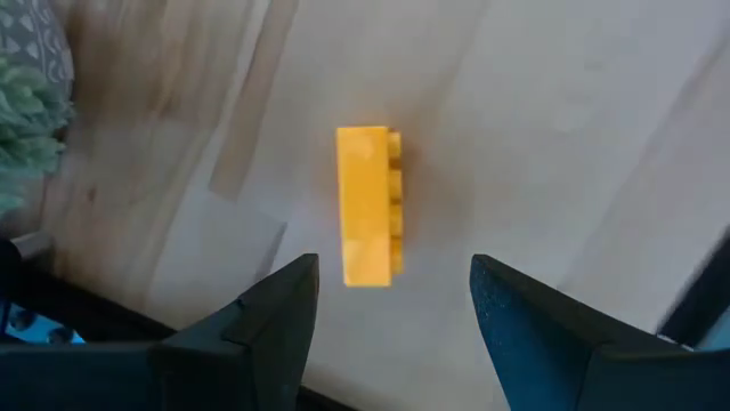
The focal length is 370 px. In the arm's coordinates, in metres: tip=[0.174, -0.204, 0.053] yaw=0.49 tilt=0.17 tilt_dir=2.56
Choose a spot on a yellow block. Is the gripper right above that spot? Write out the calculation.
Yellow block: pixel (367, 206)
Spot straight below the gripper: (401, 231)
Offset right in the picture ~ -0.014 m
Offset up in the picture ~ 0.013 m
Picture right, in the arm's axes = (cos(yaw), sin(yaw)) = (cos(0.49), sin(0.49)) = (0.882, 0.471)
Picture up, in the arm's axes = (-sin(yaw), cos(yaw)) = (-0.471, 0.882)
Move = offset right * picture right + offset up * picture up = -0.014 * (0.882, 0.471) + 0.013 * (-0.471, 0.882) = (-0.018, 0.005) m
Target = tip + move = (0.174, -0.204) + (-0.018, 0.005) = (0.156, -0.199) m
Distance to move = sqrt((-0.018)**2 + 0.005**2) = 0.019 m
Lined up (within 0.02 m)? 0.019 < 0.02, so yes
